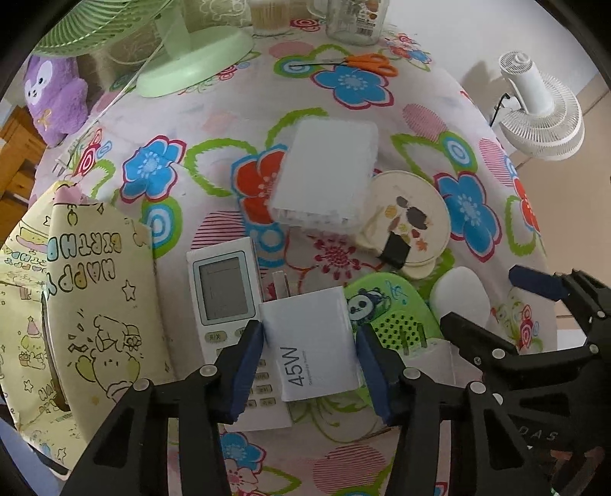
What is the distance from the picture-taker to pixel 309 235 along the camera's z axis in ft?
0.52

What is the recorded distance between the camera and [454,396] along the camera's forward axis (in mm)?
65

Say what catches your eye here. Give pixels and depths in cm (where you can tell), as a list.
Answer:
- purple plush (53,95)
- green fan (190,57)
- glass jar (353,19)
- white air-conditioner remote (225,293): 13.2 cm

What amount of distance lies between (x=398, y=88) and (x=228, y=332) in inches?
11.18

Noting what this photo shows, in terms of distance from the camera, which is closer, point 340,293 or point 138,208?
point 340,293

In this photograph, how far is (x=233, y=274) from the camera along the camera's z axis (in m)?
0.13

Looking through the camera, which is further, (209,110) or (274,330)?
(209,110)

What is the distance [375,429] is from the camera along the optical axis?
0.446 feet

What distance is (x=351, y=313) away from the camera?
0.14 metres

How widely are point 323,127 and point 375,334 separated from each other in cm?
13.6

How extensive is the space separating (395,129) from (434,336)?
0.18 metres

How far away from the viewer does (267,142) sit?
6.72 inches

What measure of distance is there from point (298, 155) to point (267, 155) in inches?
1.71

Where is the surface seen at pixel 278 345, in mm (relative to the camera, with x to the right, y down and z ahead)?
(-15, 41, 118)

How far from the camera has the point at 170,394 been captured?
0.07 metres

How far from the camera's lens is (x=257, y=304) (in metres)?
0.13

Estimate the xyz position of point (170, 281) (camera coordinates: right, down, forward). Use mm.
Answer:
(-100, 11, 150)
